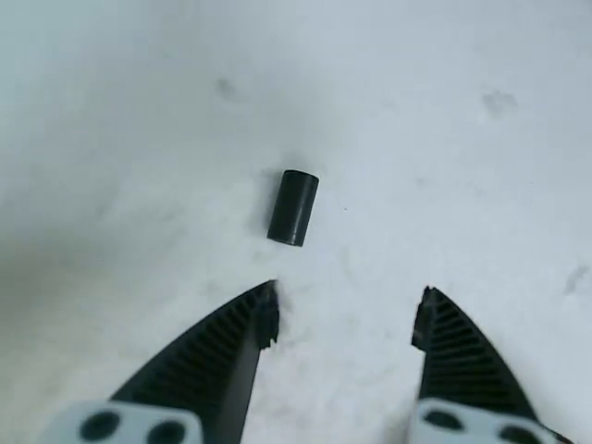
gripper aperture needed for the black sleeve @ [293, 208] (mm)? The black sleeve @ [293, 208] has a width of 17mm.
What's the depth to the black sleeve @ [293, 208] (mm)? The distance between the lens and the black sleeve @ [293, 208] is 187mm.
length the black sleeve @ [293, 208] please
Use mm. The true length of the black sleeve @ [293, 208], not its pixel size, is 33mm.
